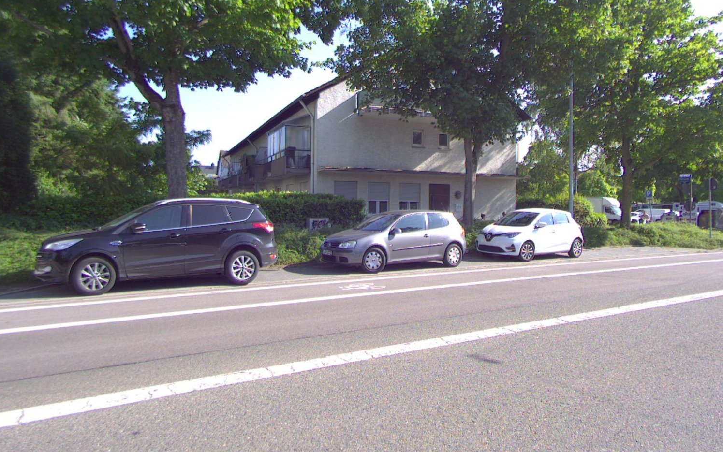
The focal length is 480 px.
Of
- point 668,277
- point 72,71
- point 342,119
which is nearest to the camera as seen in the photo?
point 668,277

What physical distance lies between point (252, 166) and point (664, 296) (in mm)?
26082

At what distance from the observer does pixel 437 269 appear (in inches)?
463

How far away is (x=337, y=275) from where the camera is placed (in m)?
10.9

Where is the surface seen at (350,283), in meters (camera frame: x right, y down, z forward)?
(-0.22, 1.09, 9.59)

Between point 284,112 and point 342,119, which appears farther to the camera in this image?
point 284,112

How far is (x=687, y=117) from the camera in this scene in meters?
19.3

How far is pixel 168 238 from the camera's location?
358 inches

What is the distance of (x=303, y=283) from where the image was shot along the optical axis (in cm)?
942

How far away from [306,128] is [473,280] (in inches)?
639

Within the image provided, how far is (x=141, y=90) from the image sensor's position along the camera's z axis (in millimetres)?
11874

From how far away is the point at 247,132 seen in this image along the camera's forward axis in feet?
115

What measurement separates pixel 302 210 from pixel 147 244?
9.11 m

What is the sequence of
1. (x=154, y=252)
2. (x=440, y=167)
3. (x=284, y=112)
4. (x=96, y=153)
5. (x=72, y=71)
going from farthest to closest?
(x=284, y=112) → (x=440, y=167) → (x=96, y=153) → (x=72, y=71) → (x=154, y=252)

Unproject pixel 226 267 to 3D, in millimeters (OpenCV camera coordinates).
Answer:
(-2724, 792, 9629)

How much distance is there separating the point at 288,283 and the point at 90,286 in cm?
353

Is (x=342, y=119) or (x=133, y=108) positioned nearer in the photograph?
(x=133, y=108)

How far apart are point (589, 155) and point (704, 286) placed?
21.9 meters

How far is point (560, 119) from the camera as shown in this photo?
84.6 ft

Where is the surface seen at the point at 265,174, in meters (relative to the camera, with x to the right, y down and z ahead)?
(-5.61, -2.89, 27.49)

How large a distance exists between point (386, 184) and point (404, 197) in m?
1.20

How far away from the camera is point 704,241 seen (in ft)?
69.6
